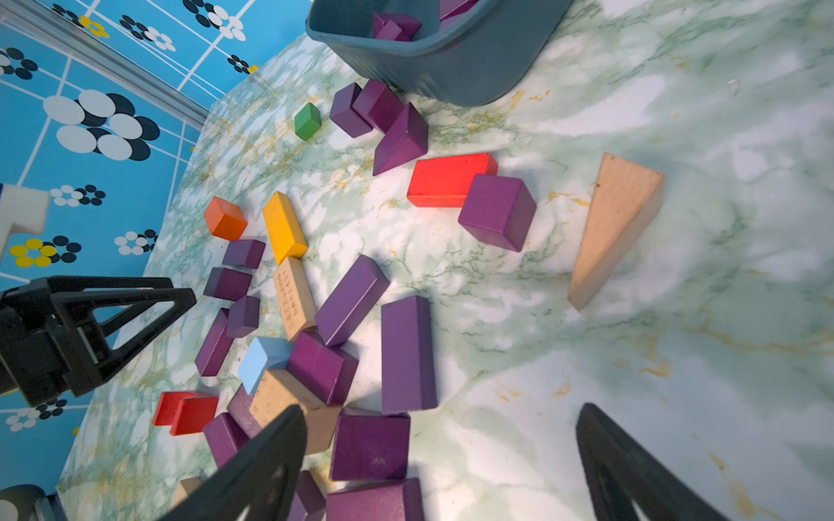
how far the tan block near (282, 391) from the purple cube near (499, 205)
177 mm
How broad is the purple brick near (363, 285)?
30 mm
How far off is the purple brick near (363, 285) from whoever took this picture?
204 mm
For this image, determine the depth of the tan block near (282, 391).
192 mm
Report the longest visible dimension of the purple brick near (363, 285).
63 mm
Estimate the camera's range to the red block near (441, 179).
195 mm
